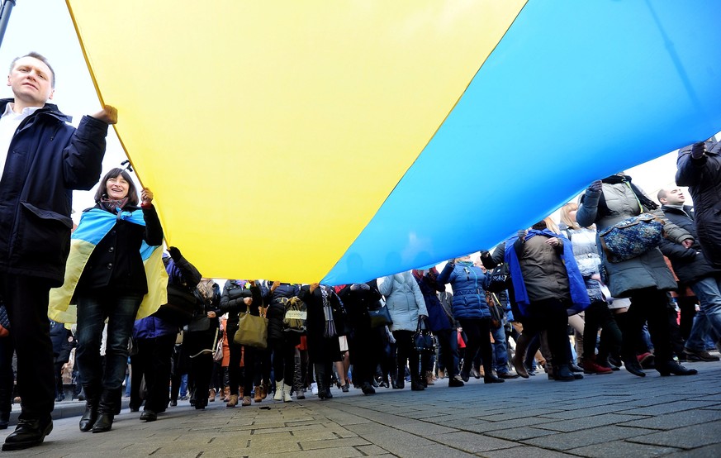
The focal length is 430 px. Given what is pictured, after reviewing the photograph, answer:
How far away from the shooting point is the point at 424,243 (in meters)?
3.71

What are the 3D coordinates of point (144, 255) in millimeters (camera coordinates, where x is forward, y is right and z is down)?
(3875, -1963, 244)

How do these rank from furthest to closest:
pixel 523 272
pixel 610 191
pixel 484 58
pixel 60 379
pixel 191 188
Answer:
pixel 60 379, pixel 523 272, pixel 610 191, pixel 191 188, pixel 484 58

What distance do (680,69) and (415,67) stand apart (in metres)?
1.41

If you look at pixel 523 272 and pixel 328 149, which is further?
pixel 523 272

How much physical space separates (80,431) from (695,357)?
7.47 m

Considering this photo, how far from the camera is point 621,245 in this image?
161 inches

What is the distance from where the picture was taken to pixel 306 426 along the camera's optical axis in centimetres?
278

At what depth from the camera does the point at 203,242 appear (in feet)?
11.9

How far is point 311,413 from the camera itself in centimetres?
375

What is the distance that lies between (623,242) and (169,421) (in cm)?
466

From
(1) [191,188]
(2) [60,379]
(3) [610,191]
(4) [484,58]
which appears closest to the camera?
(4) [484,58]

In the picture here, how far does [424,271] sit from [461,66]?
4.79 meters

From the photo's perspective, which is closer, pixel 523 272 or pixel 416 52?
pixel 416 52

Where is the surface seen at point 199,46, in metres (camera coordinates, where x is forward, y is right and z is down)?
(2.20, -0.83, -0.94)

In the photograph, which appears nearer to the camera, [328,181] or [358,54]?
[358,54]

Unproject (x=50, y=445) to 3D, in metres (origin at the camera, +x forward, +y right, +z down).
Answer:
(2.62, -1.91, 1.33)

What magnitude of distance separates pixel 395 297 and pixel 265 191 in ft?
12.0

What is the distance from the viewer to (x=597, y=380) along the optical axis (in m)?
4.23

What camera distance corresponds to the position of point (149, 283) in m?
3.84

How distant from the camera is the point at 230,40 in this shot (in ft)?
7.20

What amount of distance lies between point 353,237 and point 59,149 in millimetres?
2282

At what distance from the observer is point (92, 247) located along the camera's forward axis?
349 centimetres
